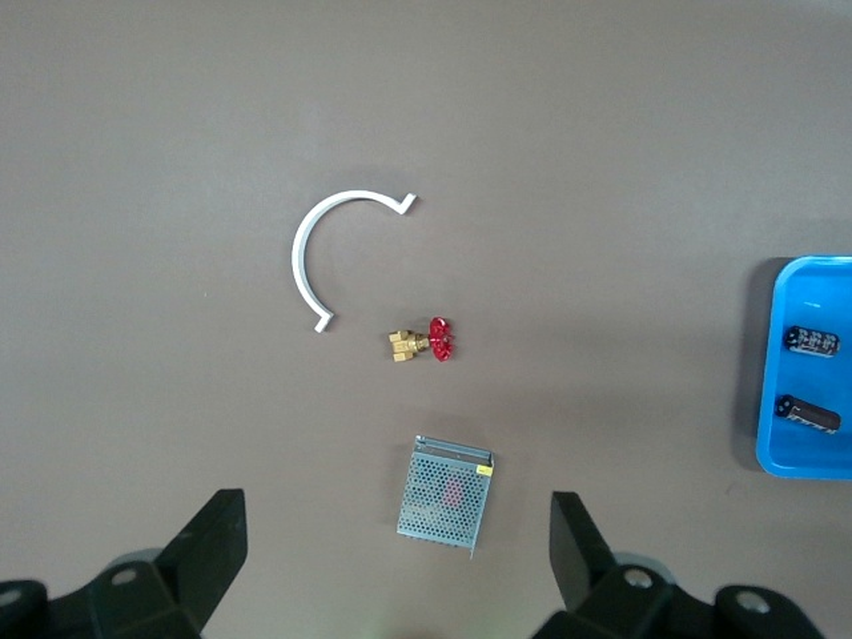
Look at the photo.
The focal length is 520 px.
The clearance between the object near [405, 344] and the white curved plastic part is 70 mm.
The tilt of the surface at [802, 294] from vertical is 90°.
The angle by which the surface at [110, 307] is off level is 0°.
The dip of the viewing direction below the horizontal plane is 82°.
